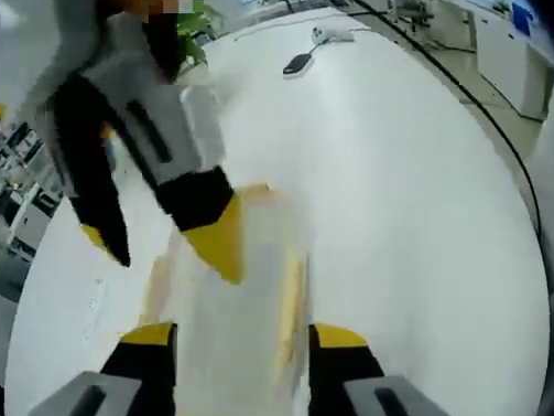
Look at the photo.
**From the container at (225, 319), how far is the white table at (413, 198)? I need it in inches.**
8.9 in.

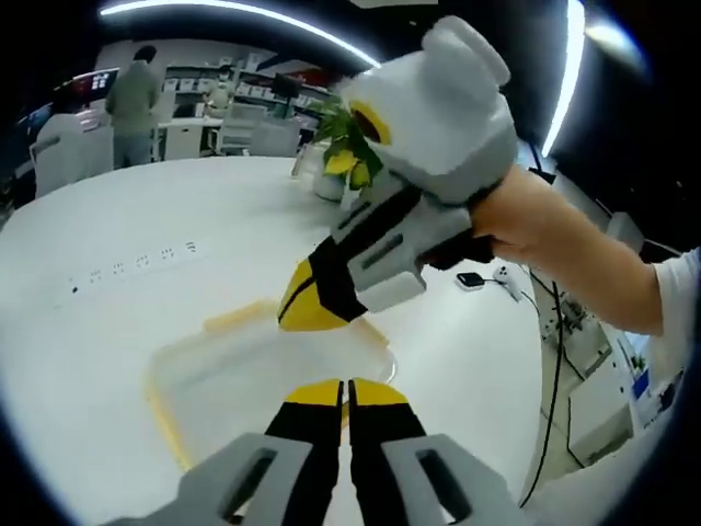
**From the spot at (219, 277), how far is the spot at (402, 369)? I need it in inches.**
10.4 in.

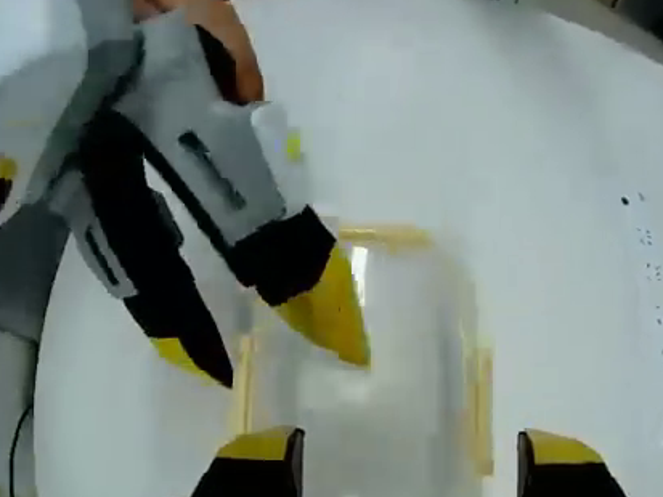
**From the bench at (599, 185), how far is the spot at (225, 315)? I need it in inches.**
14.4 in.

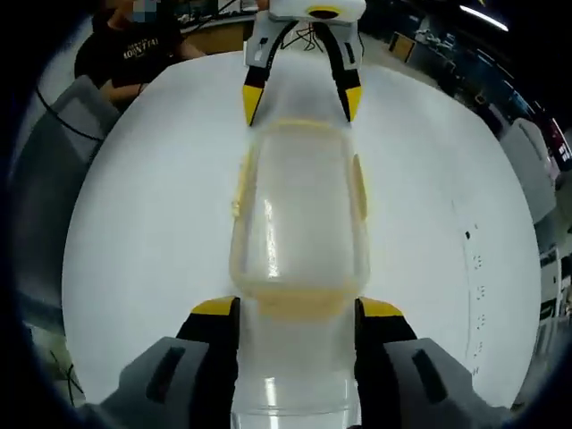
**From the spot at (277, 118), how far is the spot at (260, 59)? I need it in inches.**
3.5 in.

